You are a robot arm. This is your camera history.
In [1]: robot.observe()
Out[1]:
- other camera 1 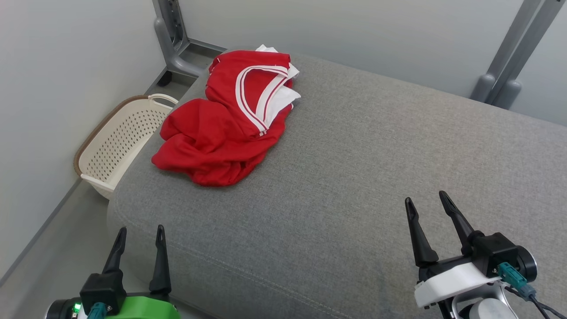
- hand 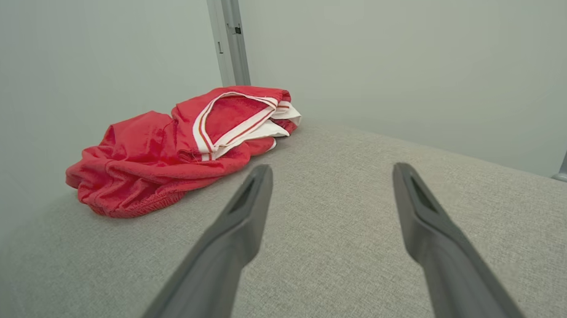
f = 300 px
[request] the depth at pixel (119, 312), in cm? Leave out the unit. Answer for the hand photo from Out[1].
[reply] 27.5
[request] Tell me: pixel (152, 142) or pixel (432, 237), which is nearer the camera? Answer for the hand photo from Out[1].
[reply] pixel (432, 237)
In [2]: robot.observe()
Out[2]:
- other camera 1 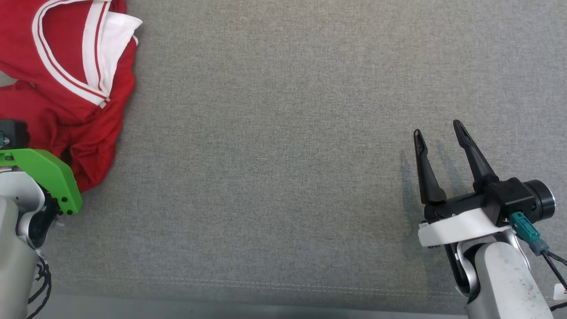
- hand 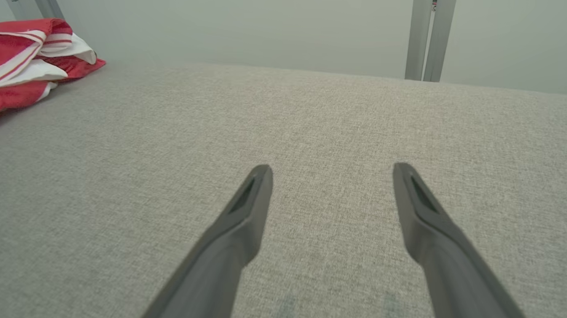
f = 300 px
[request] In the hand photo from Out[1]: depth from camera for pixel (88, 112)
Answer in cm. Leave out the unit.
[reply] 76.6
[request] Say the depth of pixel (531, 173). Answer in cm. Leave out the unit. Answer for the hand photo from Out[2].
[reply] 18.3
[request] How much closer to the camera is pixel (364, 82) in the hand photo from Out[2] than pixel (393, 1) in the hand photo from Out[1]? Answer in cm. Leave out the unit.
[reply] 31.2
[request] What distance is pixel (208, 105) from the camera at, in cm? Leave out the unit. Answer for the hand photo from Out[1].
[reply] 47.5
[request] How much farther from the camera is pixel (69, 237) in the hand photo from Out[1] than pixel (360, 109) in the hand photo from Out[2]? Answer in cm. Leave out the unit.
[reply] 9.6
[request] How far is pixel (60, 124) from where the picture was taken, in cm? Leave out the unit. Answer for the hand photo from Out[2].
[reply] 31.8
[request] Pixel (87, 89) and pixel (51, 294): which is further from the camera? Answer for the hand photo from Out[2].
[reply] pixel (87, 89)
